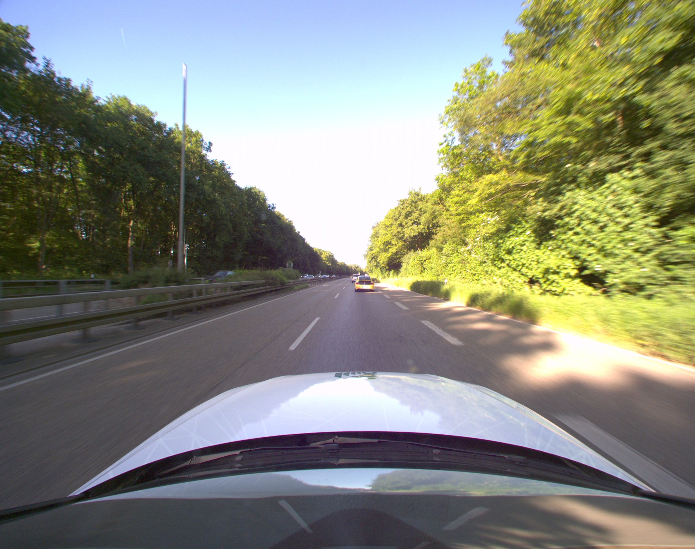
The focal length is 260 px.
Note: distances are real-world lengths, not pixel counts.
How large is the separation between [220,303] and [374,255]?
51720mm

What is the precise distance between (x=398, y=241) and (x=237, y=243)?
30486mm

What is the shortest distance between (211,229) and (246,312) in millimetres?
37258

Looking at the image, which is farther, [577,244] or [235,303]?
[235,303]

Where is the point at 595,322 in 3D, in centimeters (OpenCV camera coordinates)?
(596, 119, 637)

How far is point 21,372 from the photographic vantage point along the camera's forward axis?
13.6 feet

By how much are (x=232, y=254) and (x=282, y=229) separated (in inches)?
591

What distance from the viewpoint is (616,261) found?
8.91 metres

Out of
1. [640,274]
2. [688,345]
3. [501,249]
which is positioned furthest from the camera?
[501,249]

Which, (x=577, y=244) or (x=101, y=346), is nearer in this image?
(x=101, y=346)

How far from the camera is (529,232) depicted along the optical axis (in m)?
13.1

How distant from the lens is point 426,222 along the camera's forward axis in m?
43.8

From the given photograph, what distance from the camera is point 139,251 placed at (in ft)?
106

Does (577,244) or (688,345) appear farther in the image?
(577,244)

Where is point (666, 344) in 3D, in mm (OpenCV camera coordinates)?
(5886, 1328, 4867)

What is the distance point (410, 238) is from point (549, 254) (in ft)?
113

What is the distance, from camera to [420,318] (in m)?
8.99

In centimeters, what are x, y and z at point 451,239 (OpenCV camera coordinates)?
(909, -301, 2392)

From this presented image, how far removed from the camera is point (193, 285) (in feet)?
30.7

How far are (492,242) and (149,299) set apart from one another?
17706 mm

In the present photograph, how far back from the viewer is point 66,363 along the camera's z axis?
4599mm

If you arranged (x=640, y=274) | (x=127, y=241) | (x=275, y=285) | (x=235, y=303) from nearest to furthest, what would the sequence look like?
(x=640, y=274)
(x=235, y=303)
(x=275, y=285)
(x=127, y=241)

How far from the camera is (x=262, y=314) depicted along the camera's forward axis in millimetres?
10026
